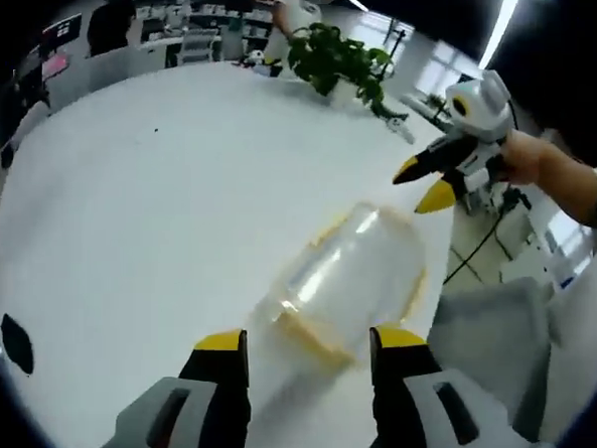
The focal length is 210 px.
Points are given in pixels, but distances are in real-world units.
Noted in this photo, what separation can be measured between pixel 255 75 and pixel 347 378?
980 mm

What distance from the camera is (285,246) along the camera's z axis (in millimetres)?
260

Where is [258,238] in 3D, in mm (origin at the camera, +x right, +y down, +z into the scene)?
(-49, 17, 256)

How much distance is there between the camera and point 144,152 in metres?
0.29

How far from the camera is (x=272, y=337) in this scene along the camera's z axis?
7.40 inches

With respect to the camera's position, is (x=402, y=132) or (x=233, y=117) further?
(x=402, y=132)

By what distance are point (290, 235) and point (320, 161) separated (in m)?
0.20

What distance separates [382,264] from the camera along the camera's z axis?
28.9 cm

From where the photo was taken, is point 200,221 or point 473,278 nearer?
point 200,221

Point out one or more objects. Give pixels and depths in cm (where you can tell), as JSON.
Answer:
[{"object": "white table", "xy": [152, 210], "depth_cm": 23.1}, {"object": "clear plastic container", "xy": [349, 276]}, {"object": "potted plant", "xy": [339, 60], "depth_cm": 50.0}]

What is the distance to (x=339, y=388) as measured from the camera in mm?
168

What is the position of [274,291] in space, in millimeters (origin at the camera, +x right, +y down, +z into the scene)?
(-26, 72, 220)

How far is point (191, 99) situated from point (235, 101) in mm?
122

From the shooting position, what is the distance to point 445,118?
2318 millimetres

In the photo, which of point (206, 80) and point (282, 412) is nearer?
point (282, 412)

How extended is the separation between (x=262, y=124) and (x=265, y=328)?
1.348 ft

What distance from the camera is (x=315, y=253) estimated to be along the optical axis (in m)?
0.27

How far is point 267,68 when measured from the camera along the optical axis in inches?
29.02
